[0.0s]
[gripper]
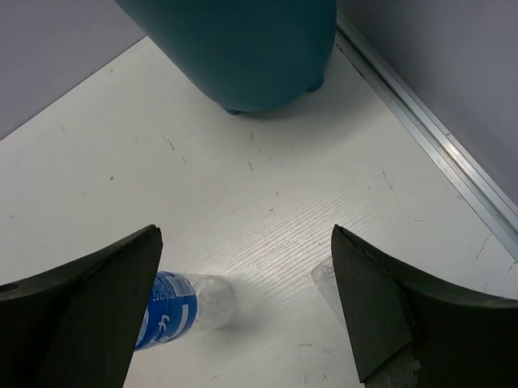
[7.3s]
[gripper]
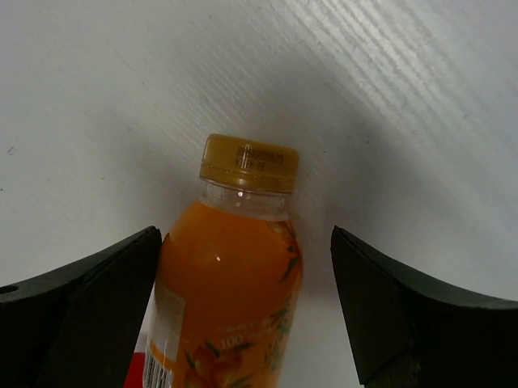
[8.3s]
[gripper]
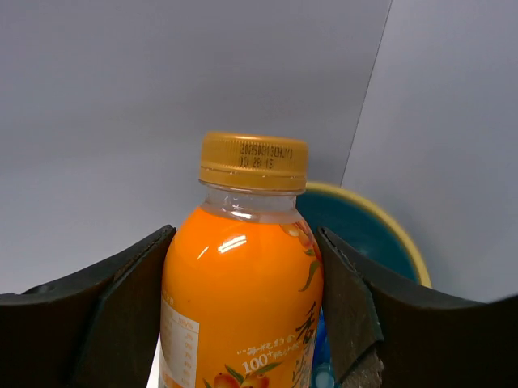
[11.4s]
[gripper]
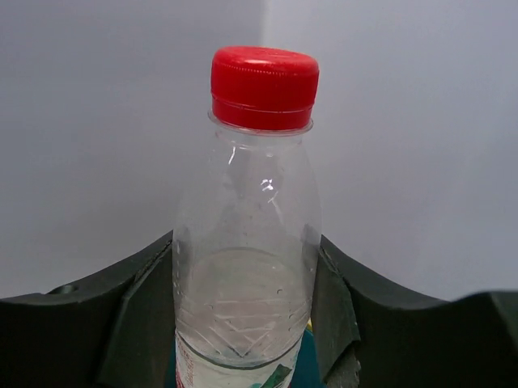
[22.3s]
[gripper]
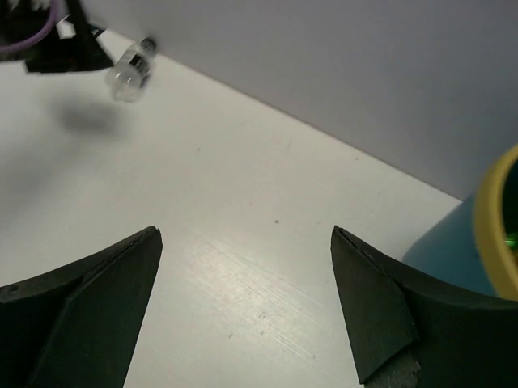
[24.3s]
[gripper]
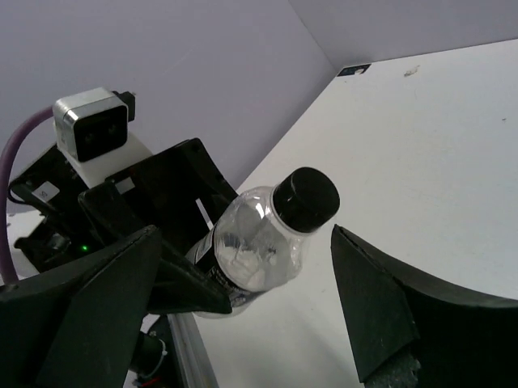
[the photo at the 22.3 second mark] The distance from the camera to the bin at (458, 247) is 31 cm.
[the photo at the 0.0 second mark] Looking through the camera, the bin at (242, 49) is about 30 cm away.
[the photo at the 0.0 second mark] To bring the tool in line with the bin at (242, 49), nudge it left.
